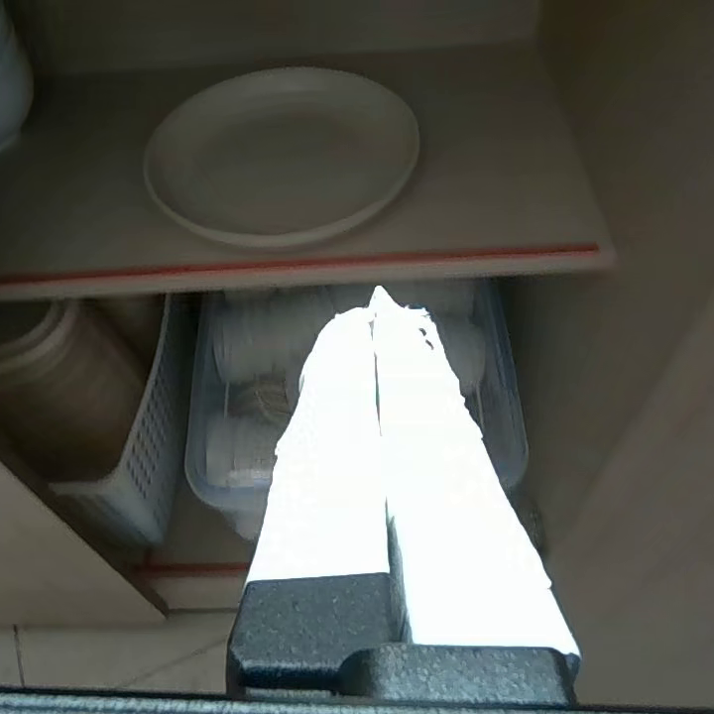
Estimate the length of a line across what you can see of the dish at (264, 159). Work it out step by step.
Actual span ≈ 20.0 cm
Edge pixels: (144, 171), (420, 144)
Span in the image = √((420 − 144)² + (171 − 144)²) = 277 px
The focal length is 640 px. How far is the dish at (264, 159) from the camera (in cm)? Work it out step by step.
Depth = focal length × actual span / span in the image = 640 × 20.0 / 277 = 46.2 cm
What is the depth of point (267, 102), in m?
0.52
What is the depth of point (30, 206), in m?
0.49
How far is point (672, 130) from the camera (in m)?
0.32
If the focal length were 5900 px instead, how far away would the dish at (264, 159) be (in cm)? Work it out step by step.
Depth = focal length × actual span / span in the image = 5900 × 20.0 / 277 = 426.0 cm
